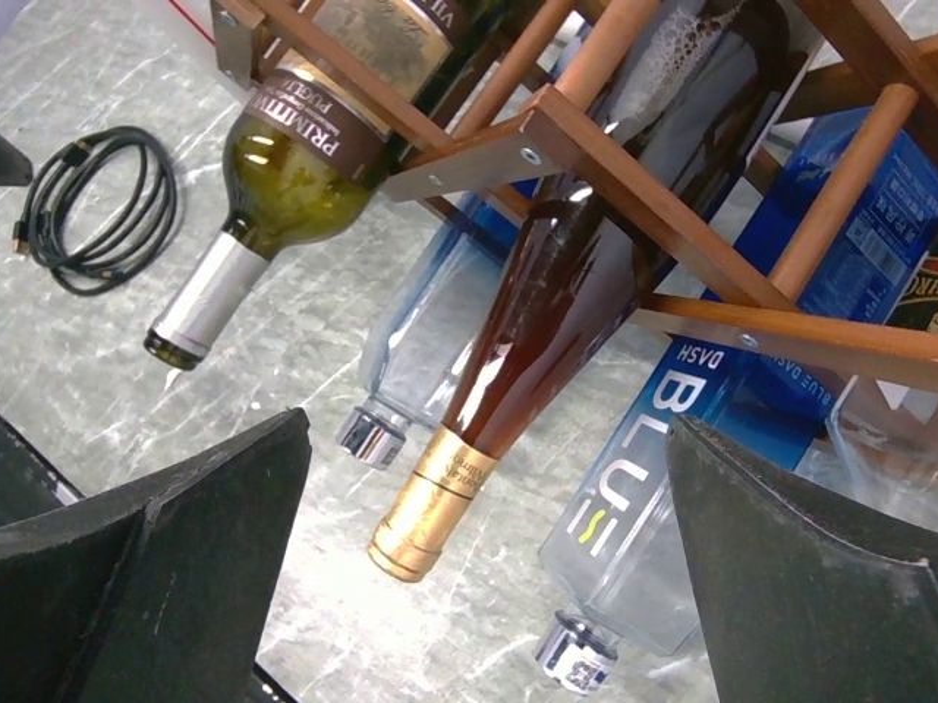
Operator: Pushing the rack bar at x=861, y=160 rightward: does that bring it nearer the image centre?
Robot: no
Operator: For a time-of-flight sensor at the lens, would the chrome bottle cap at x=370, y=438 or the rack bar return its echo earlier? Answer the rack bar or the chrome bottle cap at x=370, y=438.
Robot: the rack bar
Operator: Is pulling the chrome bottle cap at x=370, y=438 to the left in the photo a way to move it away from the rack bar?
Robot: yes
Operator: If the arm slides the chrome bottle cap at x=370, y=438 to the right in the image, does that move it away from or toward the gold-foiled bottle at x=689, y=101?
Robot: toward
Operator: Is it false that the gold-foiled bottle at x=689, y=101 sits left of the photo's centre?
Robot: yes
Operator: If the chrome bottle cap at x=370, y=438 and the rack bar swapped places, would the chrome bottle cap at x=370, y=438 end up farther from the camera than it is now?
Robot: no
